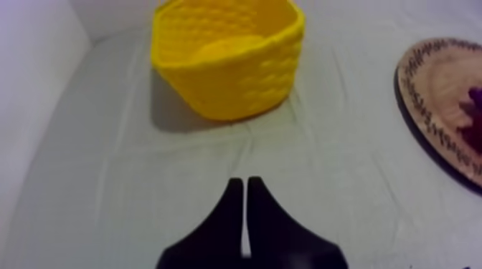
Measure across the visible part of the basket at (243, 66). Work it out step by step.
Real span ≈ 17.3 cm
Edges: (151, 60), (298, 60)
Apparent span = 298 - 151 = 147 px
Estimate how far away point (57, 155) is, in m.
0.41
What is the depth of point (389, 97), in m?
0.35
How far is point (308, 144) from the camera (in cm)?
32.7
